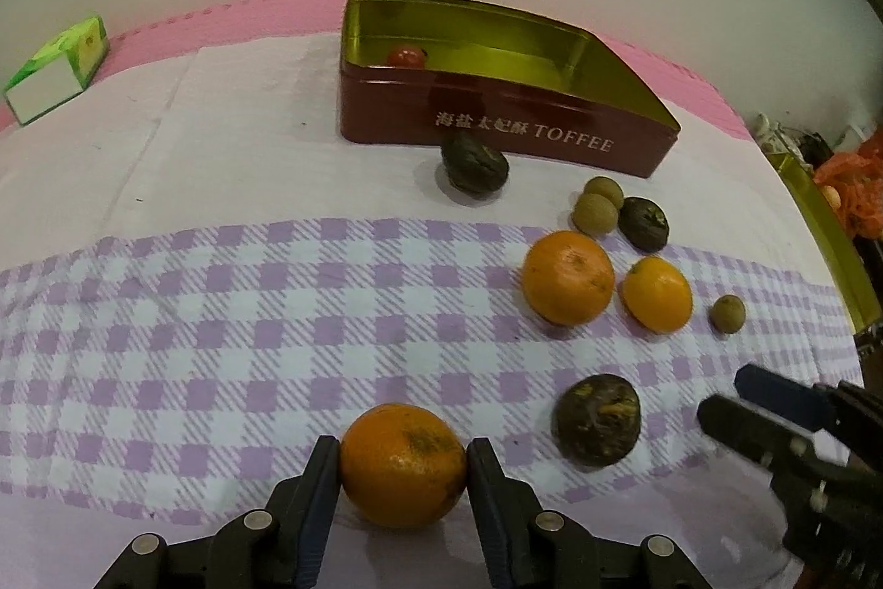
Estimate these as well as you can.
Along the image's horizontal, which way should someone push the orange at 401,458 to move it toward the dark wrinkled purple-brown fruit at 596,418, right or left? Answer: Right
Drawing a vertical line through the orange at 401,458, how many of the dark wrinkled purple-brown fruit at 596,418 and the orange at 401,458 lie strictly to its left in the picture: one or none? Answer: None
